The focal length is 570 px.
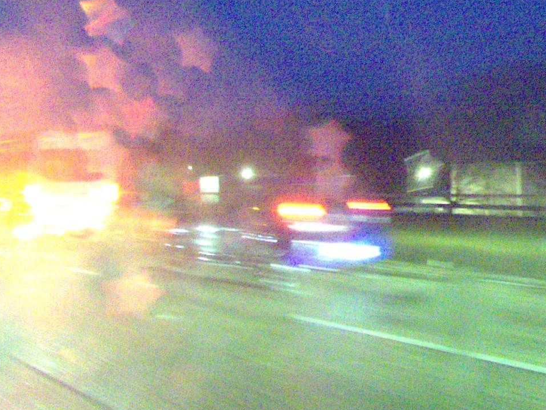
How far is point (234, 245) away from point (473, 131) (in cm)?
3572

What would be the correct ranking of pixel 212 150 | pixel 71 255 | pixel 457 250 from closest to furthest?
pixel 457 250, pixel 71 255, pixel 212 150

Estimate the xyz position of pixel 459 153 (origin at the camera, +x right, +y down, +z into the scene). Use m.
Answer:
(14.20, -3.77, 41.52)

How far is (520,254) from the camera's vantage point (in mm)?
7741

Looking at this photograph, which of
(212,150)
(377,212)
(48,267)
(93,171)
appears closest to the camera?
(377,212)

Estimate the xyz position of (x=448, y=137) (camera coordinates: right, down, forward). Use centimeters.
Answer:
(1359, -503, 4223)

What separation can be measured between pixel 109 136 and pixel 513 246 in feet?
33.6

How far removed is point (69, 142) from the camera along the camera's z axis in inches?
550

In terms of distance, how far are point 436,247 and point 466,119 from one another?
3342 cm

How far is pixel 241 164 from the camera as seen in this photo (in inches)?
3016

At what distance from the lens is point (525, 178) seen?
50789mm

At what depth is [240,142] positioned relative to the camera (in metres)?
75.2

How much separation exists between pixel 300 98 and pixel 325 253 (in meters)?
51.7

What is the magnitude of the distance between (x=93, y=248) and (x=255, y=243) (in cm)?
753

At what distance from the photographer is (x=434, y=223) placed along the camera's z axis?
29.2 ft

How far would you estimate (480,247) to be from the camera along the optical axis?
824 cm

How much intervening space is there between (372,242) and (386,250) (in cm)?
26

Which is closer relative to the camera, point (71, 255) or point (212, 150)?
point (71, 255)

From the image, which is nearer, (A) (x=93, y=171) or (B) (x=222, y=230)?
(B) (x=222, y=230)

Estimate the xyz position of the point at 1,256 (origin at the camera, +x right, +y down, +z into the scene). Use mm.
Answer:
(-5750, 1050, 13470)

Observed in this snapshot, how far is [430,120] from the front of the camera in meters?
40.6

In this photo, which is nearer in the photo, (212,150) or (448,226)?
(448,226)

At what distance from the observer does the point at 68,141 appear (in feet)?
45.8
